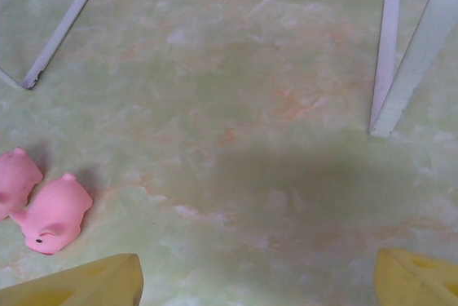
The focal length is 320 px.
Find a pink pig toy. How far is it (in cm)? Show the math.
Location: (51, 222)
Endpoints: (38, 195), (73, 239)
Size in the image = √((73 − 38)² + (239 − 195)²) = 56 px
True size ≈ 3.4 cm
Depth = focal length × true size ÷ size in the image = 320 × 3.4 ÷ 56 = 19.4 cm
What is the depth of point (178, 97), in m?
0.242
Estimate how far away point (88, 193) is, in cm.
21.6
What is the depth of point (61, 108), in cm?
25.1
